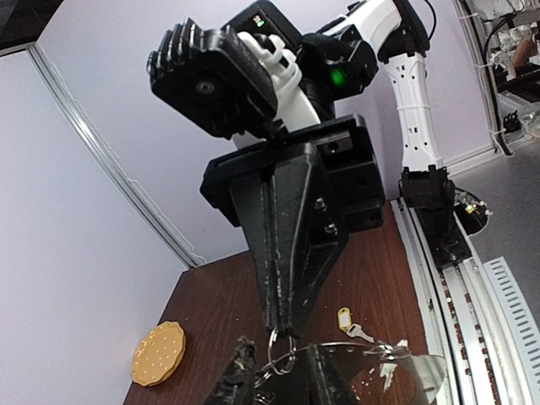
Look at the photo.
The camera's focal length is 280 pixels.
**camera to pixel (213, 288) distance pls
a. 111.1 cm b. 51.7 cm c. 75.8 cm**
c. 75.8 cm

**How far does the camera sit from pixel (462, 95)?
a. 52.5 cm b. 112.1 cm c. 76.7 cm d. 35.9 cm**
a. 52.5 cm

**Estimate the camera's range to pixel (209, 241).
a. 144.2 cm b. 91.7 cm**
b. 91.7 cm

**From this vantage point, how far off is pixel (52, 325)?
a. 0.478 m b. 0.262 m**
a. 0.478 m

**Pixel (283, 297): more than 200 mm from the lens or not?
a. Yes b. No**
b. No

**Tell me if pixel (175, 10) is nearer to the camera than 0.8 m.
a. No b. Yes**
b. Yes

